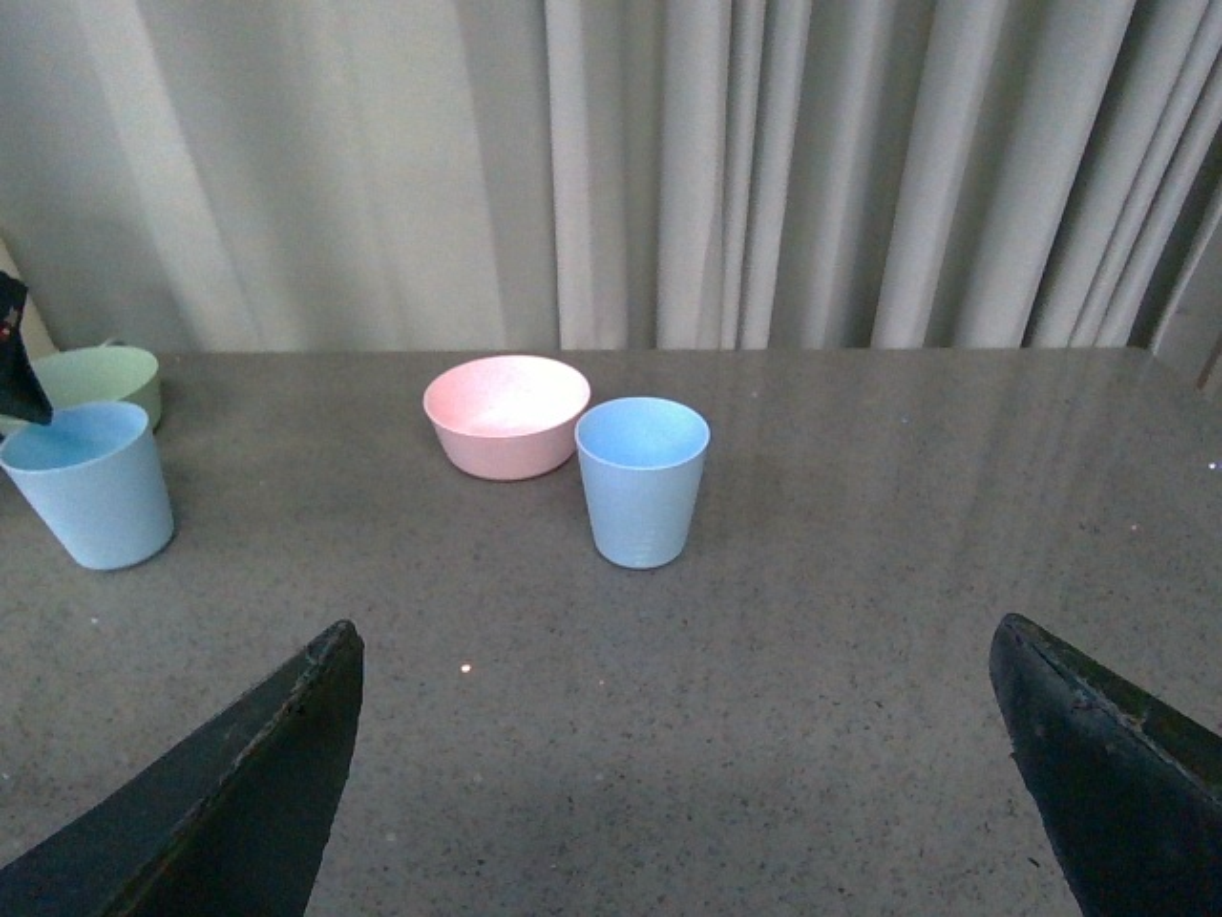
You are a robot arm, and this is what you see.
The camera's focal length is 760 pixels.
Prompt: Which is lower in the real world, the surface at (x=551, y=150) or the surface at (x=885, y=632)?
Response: The surface at (x=885, y=632).

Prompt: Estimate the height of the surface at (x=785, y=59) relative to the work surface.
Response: ~0.251 m.

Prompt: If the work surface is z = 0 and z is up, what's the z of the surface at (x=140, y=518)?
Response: ~0.031 m.

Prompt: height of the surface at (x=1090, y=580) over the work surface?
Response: ~0.000 m.

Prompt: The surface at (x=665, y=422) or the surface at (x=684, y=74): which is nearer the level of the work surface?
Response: The surface at (x=665, y=422).

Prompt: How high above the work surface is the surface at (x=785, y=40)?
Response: ~0.264 m.

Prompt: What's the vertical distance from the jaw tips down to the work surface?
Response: ~0.232 m.

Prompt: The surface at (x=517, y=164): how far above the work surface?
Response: ~0.172 m.

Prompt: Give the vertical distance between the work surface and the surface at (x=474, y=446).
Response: ~0.033 m.

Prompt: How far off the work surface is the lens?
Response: ~0.306 m.

